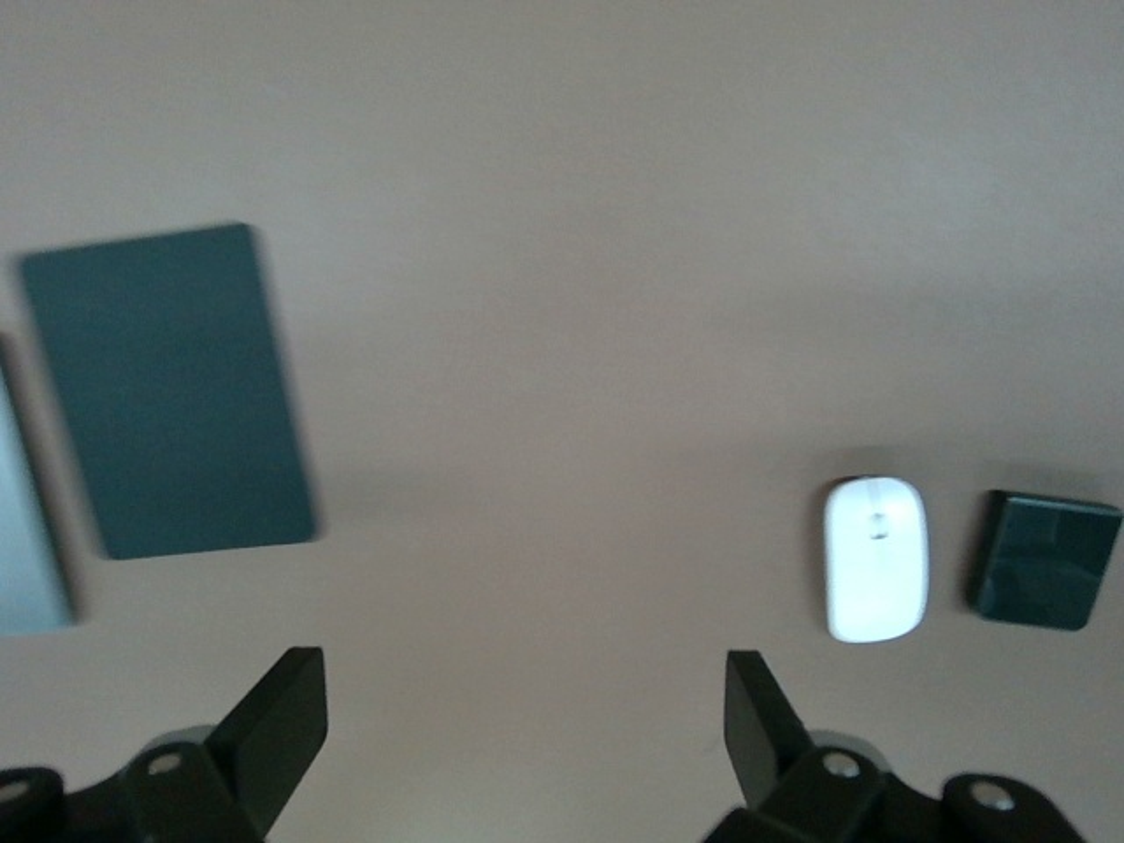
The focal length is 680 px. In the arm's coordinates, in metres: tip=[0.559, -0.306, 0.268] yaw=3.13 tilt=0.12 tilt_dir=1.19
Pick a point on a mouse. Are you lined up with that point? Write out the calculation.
Mouse: pixel (875, 540)
Spot straight below the gripper: (570, 440)
Offset right in the image ≈ 0.185 m
Offset up in the image ≈ -0.057 m
Image right, in the arm's axes = (cos(yaw), sin(yaw)) = (cos(3.13), sin(3.13)) = (-1.000, 0.012)
Image up, in the arm's axes = (-sin(yaw), cos(yaw)) = (-0.012, -1.000)
Move = offset right × image right + offset up × image up = 0.185 × (-1.000, 0.012) + (-0.057) × (-0.012, -1.000) = (-0.184, 0.059) m
Goal = tip + move = (0.559, -0.306) + (-0.184, 0.059) = (0.375, -0.247) m
Distance to move = √((-0.184)² + 0.059²) = 0.193 m
Lined up (within 0.02 m)? 0.193 ≥ 0.02, so no
